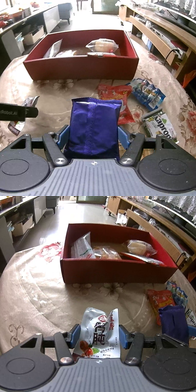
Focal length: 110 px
How far is it from the green-and-white packet at 160,125 over to the red packet at 114,96, in cm?
10.8
What's the camera's distance to the green-and-white packet at 160,125, in cm?
18.4
30 centimeters: is the purple snack packet at 94,127 farther than that from the camera?
no
